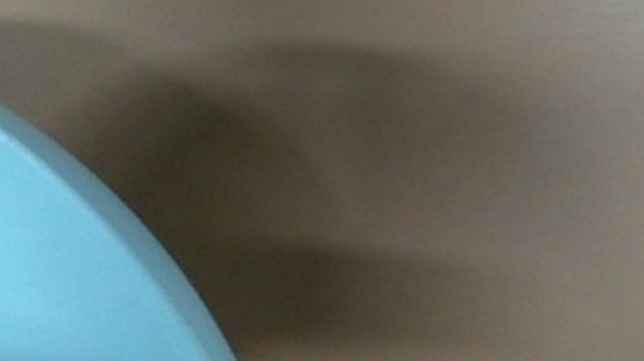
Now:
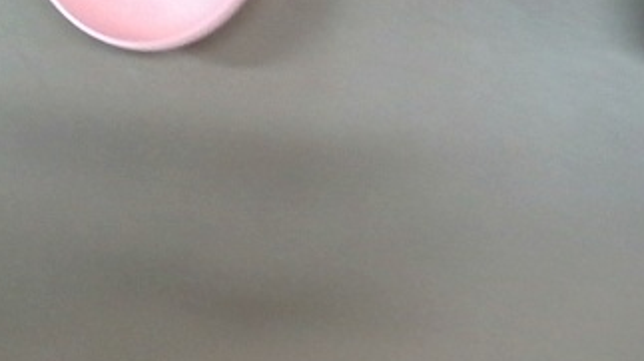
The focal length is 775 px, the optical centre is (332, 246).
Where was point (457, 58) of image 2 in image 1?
out of view
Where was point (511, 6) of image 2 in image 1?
out of view
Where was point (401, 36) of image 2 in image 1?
out of view
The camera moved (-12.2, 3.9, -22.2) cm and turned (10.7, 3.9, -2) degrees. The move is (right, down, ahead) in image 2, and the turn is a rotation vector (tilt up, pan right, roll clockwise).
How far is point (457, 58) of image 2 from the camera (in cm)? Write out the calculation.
Same point in image 1: out of view, so can't triangulate
Depth by eye ≈ 45.4 cm
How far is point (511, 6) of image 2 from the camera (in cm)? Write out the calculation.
Same point in image 1: out of view, so can't triangulate
Depth by eye ≈ 44.5 cm
